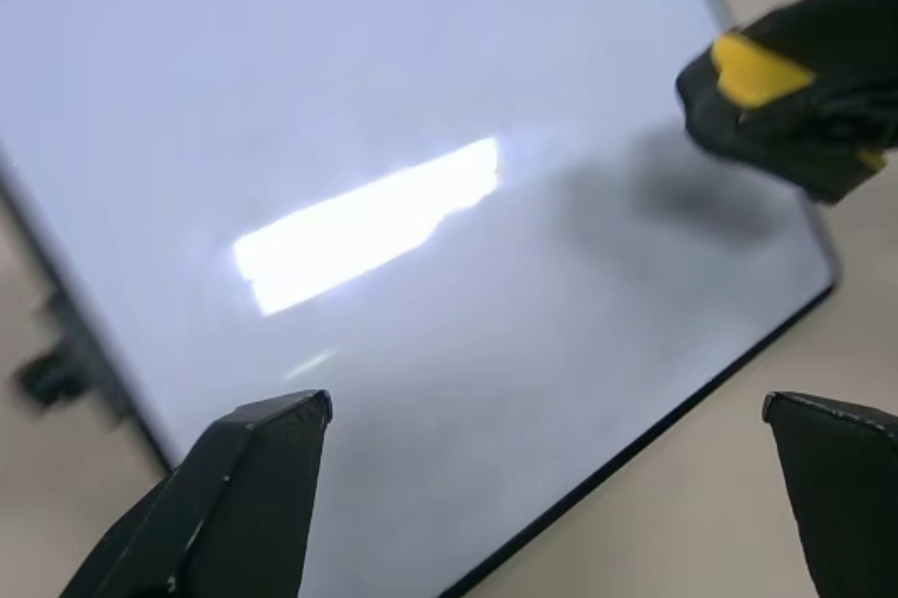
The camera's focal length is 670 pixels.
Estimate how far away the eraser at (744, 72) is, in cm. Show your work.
Physical span ≈ 2.5 cm
Edges: (713, 55), (787, 95)
Apparent span = sqrt((787 - 713)^2 + (95 - 55)^2) = 84 px
Depth = focal length * physical span / apparent span = 670 * 2.5 / 84 = 19.9 cm
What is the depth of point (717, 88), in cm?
19.9
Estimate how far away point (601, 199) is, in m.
0.25
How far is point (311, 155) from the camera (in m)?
0.20
